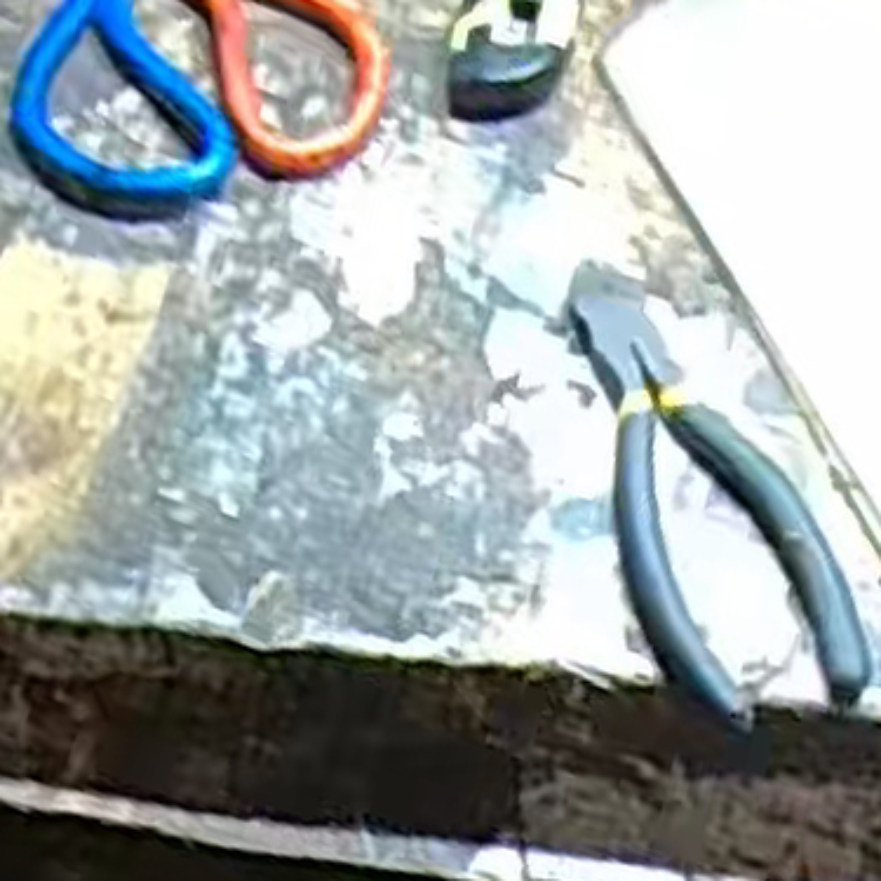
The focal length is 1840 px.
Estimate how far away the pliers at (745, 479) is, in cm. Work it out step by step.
Edge pixels: (638, 287), (835, 706)
Real size parallel to the image plane ≈ 12.1 cm
Size in the image = √((835 − 638)² + (706 − 287)²) = 463 px
Distance = focal length × real size ÷ size in the image = 1840 × 12.1 ÷ 463 = 48.1 cm
